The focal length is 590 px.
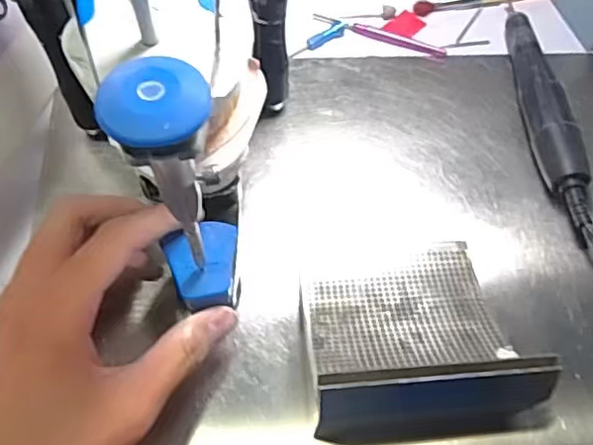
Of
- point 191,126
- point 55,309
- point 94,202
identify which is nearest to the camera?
point 191,126

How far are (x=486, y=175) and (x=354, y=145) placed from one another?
86mm

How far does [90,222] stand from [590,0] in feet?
1.24

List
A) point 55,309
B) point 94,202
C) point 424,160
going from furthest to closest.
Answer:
point 424,160
point 94,202
point 55,309

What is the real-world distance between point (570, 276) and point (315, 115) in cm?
18.6

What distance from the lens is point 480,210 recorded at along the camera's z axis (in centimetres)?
35.8

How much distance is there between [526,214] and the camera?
35.9cm

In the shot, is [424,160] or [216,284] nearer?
[216,284]

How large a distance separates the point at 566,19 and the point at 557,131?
0.14m

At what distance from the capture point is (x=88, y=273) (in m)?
0.26

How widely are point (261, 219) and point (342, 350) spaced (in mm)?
100

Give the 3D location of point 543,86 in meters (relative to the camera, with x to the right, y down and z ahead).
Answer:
(0.161, -0.089, 0.375)

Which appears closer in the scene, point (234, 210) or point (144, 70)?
point (144, 70)

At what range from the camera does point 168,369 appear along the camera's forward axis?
26.8 cm

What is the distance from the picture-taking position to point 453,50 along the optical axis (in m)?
0.42

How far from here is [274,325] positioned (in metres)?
0.32

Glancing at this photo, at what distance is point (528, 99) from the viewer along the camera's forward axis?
1.248ft

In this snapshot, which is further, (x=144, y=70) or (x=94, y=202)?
(x=94, y=202)

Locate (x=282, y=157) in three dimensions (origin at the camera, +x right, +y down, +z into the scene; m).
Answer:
(-0.008, -0.042, 0.371)

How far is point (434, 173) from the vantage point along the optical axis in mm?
368

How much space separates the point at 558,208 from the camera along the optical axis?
0.36 m

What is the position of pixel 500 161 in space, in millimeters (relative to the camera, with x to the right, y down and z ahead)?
(133, -40, 376)

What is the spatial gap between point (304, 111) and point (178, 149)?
21.3cm
